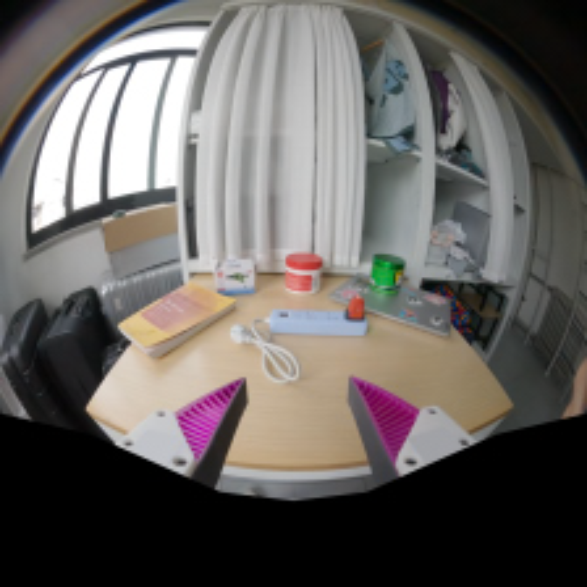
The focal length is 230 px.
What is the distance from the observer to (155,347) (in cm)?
33.0

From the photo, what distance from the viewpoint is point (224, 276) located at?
0.553m

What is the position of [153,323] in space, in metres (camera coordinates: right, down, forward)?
(-0.280, 0.061, 0.393)

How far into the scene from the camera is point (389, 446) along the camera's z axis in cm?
7.1

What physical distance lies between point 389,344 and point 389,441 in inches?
14.11

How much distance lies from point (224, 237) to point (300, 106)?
448mm

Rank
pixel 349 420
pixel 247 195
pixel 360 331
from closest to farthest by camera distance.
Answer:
pixel 349 420
pixel 360 331
pixel 247 195

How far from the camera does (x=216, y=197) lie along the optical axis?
53.3 cm

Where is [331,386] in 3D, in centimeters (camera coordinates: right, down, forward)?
(5.4, 13.5, 31.0)

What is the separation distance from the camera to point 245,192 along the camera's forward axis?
57.7 cm

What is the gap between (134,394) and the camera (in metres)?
0.252

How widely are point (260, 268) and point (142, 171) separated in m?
0.977

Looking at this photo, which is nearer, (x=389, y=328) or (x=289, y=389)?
(x=289, y=389)

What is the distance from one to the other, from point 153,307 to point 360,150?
0.666 metres

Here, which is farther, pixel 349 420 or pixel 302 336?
pixel 302 336

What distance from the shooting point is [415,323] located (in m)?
0.446

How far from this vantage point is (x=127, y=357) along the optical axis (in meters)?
0.319

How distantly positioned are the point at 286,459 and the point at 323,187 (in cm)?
58.4

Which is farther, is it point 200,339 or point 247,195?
point 247,195

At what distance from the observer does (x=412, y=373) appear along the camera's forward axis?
327mm

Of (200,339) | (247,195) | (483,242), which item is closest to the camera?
(200,339)

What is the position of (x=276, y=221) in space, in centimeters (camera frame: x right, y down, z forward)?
(-5.0, -20.6, 63.7)
